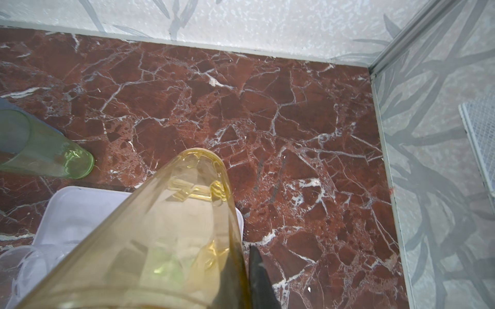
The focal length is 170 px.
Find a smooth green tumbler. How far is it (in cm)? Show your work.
Pixel: (36, 151)
Edges: (42, 175), (48, 126)
Apparent size = √((48 − 42)² + (175 − 126)²) = 49 px
Physical size ≈ 7.9 cm
Distance from the camera = focal length × physical size ÷ apparent size = 170 × 7.9 ÷ 49 = 27.4 cm
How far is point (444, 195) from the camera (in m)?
0.347
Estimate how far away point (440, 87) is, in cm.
37.1
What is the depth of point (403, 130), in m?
0.441
